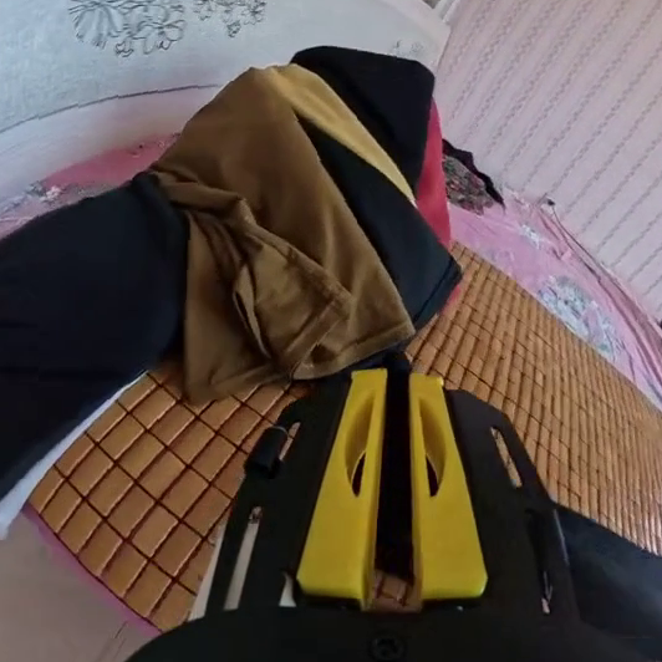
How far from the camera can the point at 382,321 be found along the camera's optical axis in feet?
1.103

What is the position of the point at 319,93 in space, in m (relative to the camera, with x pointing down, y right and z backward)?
(-0.279, -0.025, -0.367)

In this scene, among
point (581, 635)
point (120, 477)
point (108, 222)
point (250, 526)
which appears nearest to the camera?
point (581, 635)

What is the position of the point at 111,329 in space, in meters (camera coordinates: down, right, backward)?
(-0.006, -0.184, -0.266)

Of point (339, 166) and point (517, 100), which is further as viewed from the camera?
point (517, 100)

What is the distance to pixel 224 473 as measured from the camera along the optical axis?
0.278m

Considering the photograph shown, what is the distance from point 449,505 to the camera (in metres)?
0.068

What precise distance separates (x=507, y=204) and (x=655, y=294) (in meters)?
1.123

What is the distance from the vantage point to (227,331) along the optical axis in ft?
1.029

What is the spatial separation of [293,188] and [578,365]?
2.180ft

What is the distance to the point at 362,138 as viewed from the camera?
368 millimetres

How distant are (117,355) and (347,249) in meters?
0.223

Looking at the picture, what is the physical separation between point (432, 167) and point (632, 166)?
1647 mm

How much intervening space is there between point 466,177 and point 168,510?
45.16 inches

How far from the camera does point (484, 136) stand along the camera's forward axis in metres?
1.577

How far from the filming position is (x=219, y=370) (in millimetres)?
316

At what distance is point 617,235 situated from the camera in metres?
1.404

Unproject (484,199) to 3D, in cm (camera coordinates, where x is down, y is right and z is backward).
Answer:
(-45.6, 49.8, -106.0)

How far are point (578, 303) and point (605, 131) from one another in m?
1.146

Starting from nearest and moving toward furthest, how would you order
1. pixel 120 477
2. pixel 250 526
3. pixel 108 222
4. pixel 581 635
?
pixel 581 635, pixel 250 526, pixel 120 477, pixel 108 222

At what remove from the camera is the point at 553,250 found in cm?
112.2

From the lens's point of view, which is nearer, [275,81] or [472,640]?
[472,640]

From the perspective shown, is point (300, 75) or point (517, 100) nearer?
point (300, 75)
